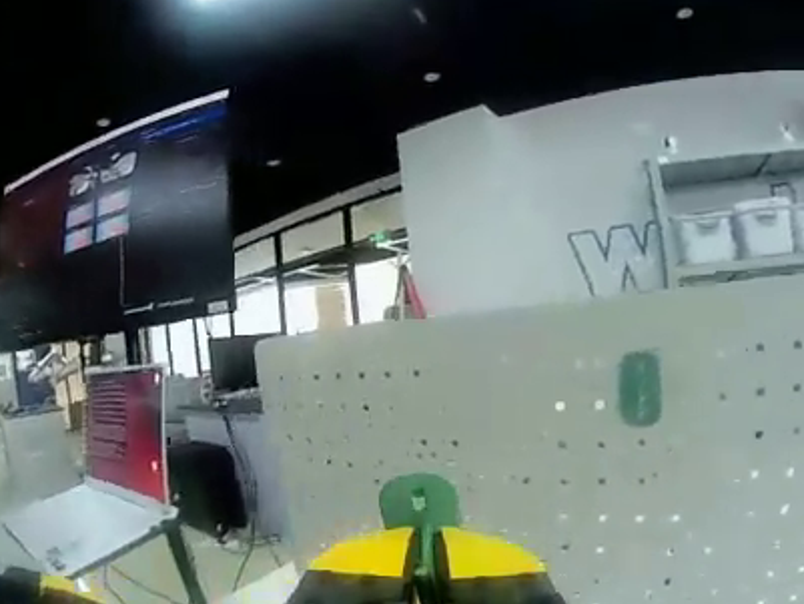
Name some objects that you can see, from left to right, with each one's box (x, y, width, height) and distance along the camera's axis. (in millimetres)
1. black computer monitor: [209, 333, 68, 60], 2604 mm
2. white storage bin: [674, 211, 64, 54], 1657 mm
3. white storage bin: [734, 197, 60, 62], 1466 mm

